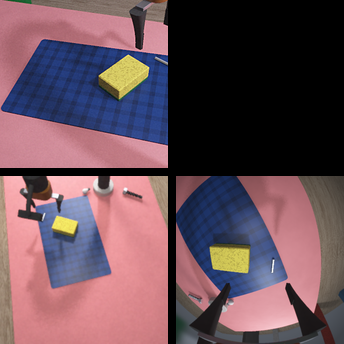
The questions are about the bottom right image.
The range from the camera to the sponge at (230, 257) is 16.3cm.
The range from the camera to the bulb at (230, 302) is 25.9cm.
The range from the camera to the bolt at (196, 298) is 27.5cm.
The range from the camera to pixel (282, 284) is 24.4cm.
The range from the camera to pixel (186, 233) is 16.4cm.
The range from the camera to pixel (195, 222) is 15.5cm.
